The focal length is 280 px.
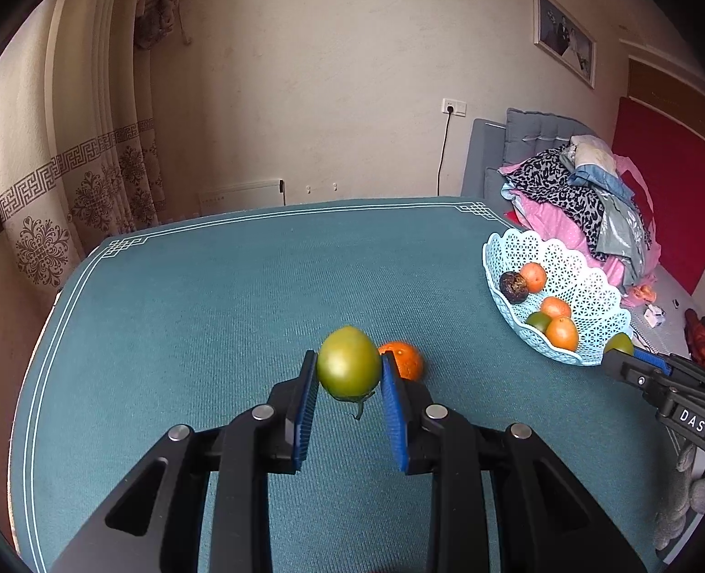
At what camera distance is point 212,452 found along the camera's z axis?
0.210 ft

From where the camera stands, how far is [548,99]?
1.36 meters

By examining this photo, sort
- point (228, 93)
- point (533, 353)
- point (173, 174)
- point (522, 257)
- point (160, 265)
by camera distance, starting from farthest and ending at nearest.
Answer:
point (173, 174) > point (228, 93) > point (522, 257) > point (160, 265) > point (533, 353)

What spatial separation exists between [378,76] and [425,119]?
0.37 metres

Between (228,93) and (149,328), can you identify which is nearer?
(149,328)

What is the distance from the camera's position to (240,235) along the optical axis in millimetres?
373

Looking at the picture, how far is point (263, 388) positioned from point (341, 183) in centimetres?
135.0

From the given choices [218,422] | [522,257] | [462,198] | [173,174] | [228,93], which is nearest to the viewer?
[218,422]

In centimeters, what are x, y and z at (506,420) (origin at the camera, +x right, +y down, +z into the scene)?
(13.2, 11.3, 19.3)

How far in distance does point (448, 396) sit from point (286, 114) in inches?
51.37

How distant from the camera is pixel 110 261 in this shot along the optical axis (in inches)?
11.69

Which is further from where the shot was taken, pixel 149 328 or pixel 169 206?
pixel 169 206

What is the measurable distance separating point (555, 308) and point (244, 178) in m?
1.33

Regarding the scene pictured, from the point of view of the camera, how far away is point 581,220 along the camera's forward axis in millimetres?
941

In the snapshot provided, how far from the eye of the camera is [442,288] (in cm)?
31.8

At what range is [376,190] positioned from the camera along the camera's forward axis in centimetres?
149.8

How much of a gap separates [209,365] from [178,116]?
4.098 ft

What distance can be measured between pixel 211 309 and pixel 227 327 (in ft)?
0.10

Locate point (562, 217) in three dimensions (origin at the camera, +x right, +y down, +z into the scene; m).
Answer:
(1.023, -0.340, 1.057)

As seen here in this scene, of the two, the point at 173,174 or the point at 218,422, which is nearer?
the point at 218,422

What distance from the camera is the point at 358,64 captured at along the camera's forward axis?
103.1 centimetres

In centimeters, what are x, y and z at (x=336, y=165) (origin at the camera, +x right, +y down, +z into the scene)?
(-7.9, -61.7, 133.5)

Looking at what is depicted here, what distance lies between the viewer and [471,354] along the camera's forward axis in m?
0.25
